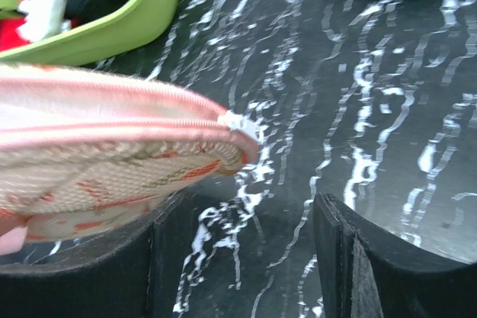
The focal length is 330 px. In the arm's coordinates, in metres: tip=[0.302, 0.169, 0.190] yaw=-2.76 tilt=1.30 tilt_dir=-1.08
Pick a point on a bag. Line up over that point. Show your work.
Bag: at (78, 142)
Going straight down, the gripper lands at: (331, 249)
Gap right in the image ≈ -0.042 m
Gap up in the image ≈ 0.010 m
Image right, in the arm's axes = (cos(yaw), sin(yaw)) = (cos(-2.76), sin(-2.76)) = (-0.928, -0.372)
Image up, in the arm's axes = (-sin(yaw), cos(yaw)) = (0.372, -0.928)
Move = gap right * image right + gap up * image up = -0.042 * (-0.928, -0.372) + 0.010 * (0.372, -0.928) = (0.043, 0.006) m
New position = tip + move = (0.302, 0.169) + (0.043, 0.006) = (0.345, 0.175) m
Length of the move = sqrt(0.043^2 + 0.006^2) = 0.043 m
Lined up before moving (within 0.02 m)? 0.043 >= 0.02, so no
